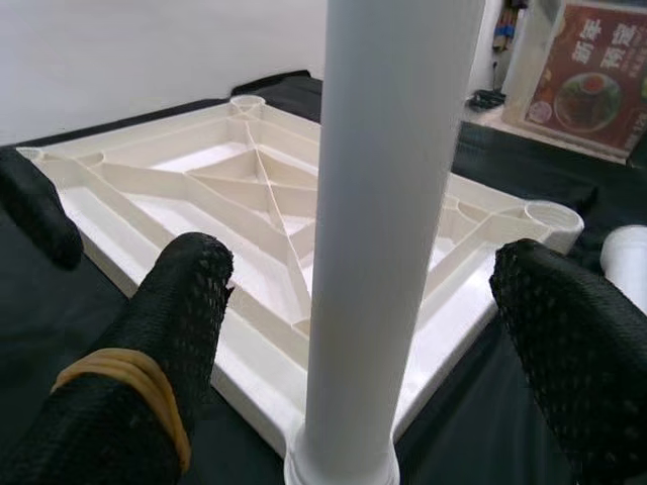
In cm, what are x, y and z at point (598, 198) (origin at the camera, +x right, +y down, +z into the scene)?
(34.9, -4.8, 53.4)

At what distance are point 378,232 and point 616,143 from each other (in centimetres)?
74.8

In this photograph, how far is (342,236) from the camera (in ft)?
0.367

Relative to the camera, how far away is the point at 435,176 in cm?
10.6

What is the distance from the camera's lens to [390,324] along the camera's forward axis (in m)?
0.127

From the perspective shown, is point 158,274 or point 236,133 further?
point 236,133

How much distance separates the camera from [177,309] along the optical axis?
70 millimetres

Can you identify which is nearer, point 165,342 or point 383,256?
point 165,342

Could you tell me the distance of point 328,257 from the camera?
0.390 feet

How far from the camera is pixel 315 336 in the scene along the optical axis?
137mm

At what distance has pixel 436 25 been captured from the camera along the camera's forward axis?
0.279 feet

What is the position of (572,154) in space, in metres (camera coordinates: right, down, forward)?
(0.393, -0.131, 0.665)

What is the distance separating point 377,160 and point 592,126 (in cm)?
75.4

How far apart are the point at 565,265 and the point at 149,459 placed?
0.263 feet

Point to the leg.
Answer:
(394, 201)

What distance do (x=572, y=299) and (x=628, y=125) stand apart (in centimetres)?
75.7

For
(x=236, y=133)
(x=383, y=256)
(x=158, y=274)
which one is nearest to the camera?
(x=158, y=274)

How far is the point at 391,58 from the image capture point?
88mm
